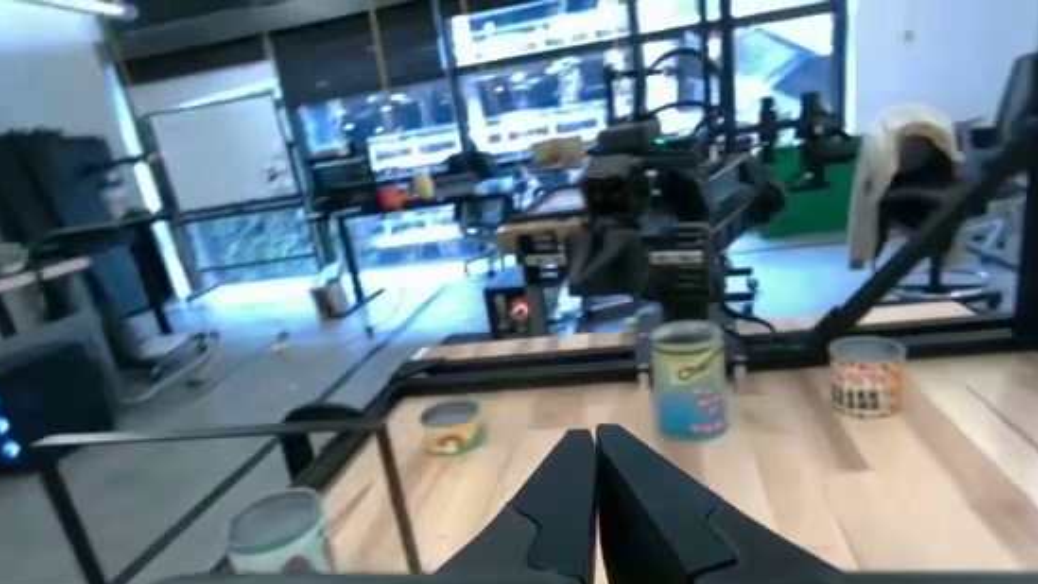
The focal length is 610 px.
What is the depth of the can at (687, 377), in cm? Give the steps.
Physical span ≈ 11.0 cm
Endpoints: (685, 321), (691, 438)
Span in the image = √((691 - 685)² + (438 - 321)²) = 117 px
Distance = focal length × physical span / span in the image = 610 × 11.0 / 117 = 57.4 cm
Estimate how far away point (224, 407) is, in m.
3.110
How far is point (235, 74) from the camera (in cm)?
445.0
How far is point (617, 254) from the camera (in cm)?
53.3
